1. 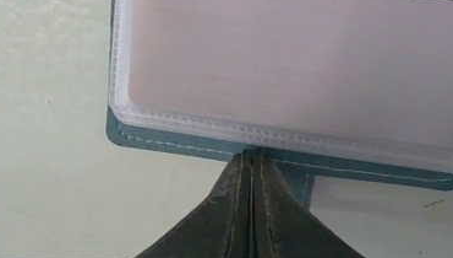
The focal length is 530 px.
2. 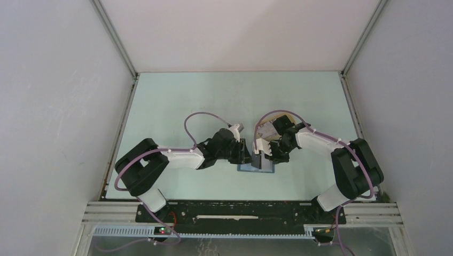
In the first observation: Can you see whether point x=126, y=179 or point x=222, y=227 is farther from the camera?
point x=126, y=179

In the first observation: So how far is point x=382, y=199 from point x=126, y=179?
approx. 3.1 in

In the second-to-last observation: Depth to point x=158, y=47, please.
approx. 5.0 in

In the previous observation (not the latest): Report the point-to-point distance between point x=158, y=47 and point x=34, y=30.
approx. 1.7 in

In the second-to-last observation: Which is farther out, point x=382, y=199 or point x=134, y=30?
point x=382, y=199

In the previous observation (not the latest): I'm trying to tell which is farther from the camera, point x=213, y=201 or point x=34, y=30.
point x=34, y=30

